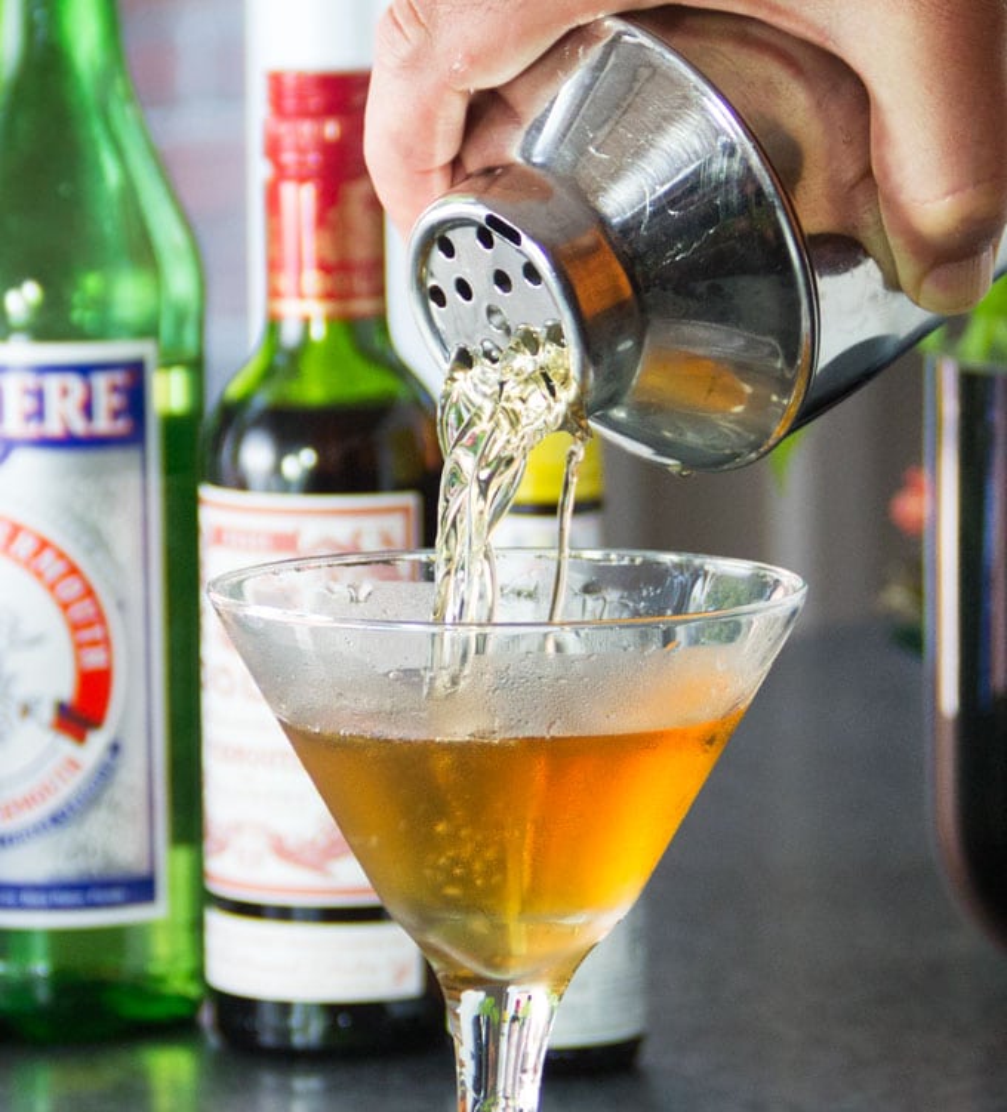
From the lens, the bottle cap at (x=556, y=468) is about 81cm away.
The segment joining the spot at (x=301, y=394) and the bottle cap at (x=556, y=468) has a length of 6cm.
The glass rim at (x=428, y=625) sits 65cm from the camera.
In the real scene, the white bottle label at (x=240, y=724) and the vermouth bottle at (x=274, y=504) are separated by 6cm, point to point.
